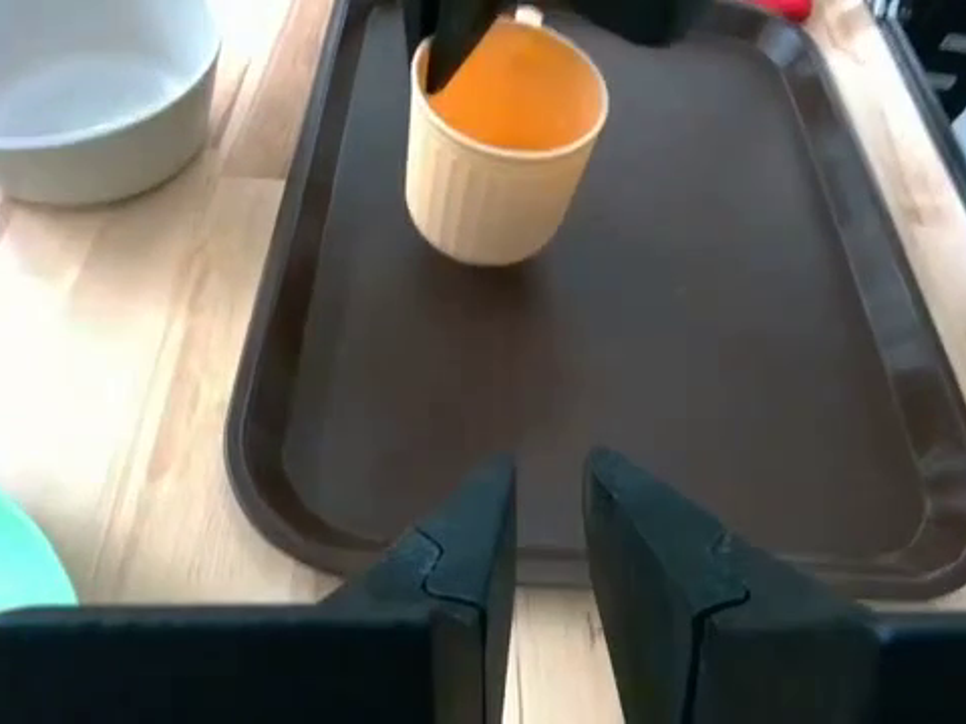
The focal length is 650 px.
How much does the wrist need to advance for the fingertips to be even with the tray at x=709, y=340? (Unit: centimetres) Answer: around 24.4 centimetres
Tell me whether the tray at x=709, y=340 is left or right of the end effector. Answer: right
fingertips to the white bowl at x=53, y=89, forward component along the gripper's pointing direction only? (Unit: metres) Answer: around 0.326 metres
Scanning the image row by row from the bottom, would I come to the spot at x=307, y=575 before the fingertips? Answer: yes
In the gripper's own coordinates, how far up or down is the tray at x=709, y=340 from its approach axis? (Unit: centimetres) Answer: down 5.3 centimetres
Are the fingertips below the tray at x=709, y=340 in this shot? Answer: yes
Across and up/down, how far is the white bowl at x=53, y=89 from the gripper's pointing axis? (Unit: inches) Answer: left 11.0 inches; up 3.2 inches
